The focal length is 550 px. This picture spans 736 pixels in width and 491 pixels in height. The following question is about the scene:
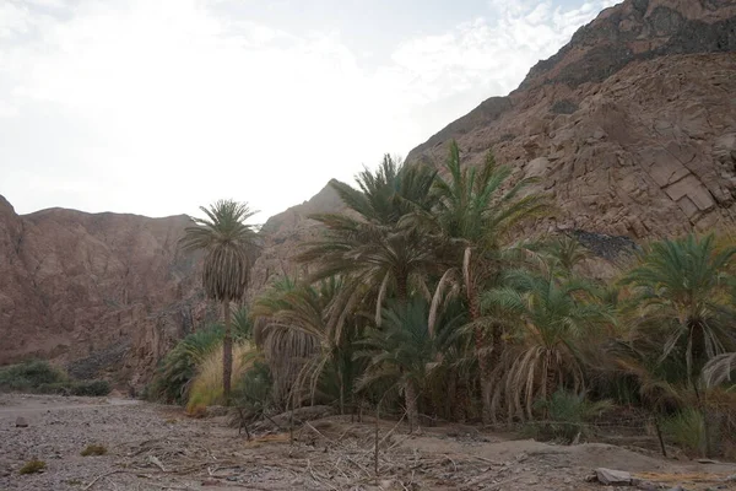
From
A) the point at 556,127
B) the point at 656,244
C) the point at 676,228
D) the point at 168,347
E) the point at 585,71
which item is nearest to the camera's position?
the point at 656,244

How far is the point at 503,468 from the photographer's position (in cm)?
793

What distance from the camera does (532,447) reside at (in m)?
8.98

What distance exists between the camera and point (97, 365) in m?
65.4

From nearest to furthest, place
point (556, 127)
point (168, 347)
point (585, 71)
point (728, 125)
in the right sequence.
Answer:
point (728, 125) < point (556, 127) < point (168, 347) < point (585, 71)

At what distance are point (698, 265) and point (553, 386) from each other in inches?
167

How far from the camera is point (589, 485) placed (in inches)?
264

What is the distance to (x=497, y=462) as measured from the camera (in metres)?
8.34

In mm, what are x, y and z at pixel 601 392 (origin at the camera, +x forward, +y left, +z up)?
(13453, -5703, -3577)

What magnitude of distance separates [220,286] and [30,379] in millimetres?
32840

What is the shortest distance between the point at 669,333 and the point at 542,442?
5.21 m

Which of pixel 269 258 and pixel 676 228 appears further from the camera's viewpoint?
pixel 269 258

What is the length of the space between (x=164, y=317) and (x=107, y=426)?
4441cm

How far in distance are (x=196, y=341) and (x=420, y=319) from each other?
20.0 metres

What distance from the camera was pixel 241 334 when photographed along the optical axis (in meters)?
28.5

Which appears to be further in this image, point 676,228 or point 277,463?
point 676,228

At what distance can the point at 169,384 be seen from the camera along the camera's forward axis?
30938mm

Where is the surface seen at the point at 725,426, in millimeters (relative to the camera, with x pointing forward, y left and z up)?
(10289, -6674, -3377)

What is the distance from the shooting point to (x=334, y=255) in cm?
1480

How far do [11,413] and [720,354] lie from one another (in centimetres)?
2472

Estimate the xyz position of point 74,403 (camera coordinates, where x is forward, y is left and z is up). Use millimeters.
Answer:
(31359, 16712, -8967)

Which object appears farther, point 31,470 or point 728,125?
point 728,125

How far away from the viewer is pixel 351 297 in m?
14.6
